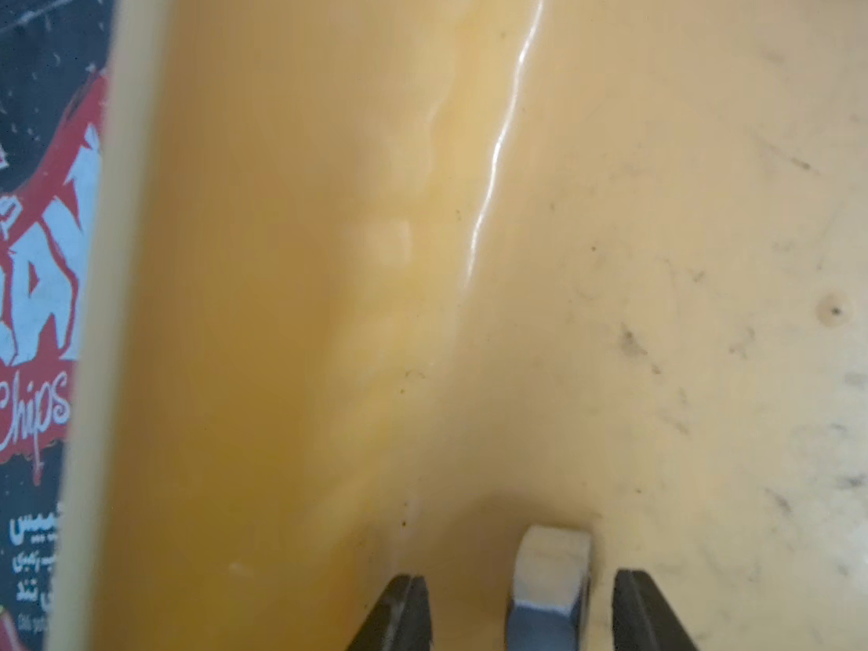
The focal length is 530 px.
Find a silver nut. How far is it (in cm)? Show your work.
Location: (547, 609)
Endpoints: (510, 603), (584, 612)
Span in the image = √((584 - 510)² + (612 - 603)²) = 75 px
Real span ≈ 1.3 cm
Distance = focal length × real span / span in the image = 530 × 1.3 / 75 = 9.2 cm
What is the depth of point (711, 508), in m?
0.098
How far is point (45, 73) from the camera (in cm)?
11.0
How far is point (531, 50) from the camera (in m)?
0.095
